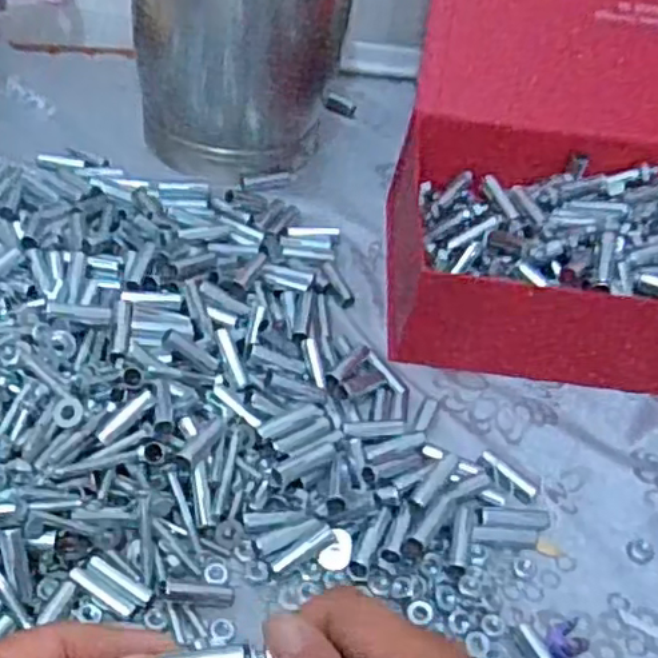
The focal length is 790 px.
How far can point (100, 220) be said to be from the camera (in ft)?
1.836

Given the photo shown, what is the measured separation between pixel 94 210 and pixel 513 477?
34.0 centimetres

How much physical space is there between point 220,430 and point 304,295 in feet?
0.461

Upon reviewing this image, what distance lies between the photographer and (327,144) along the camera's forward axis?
71.8 centimetres

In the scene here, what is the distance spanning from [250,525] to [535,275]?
25.8 cm

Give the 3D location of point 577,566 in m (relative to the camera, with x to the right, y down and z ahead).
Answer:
(0.139, 0.139, 0.460)

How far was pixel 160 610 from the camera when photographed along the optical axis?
0.381 meters

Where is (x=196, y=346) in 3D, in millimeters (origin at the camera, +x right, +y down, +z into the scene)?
(-84, 13, 489)

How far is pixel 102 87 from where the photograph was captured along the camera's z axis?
0.746 meters

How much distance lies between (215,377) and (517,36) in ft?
1.140

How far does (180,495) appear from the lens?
0.414 meters

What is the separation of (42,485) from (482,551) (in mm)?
246

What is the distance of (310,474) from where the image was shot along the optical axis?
0.450 metres

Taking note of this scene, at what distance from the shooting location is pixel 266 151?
677mm

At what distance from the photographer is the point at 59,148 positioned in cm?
66.3

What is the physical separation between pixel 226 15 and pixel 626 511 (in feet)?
1.420

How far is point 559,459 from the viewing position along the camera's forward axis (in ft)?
1.678

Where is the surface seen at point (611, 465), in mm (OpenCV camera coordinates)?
(171, 89, 514)
